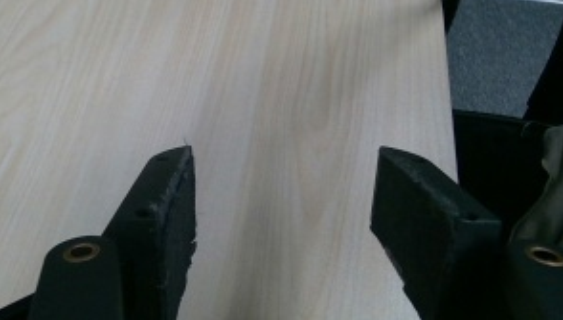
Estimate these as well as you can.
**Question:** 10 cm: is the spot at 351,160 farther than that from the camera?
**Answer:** yes

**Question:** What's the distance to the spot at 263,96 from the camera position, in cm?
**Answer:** 23.2 cm

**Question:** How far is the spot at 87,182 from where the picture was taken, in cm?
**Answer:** 19.9 cm

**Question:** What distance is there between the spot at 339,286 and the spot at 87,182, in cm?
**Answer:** 13.0 cm

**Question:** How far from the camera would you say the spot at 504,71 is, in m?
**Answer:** 1.157 m

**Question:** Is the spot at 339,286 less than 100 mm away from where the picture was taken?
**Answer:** no

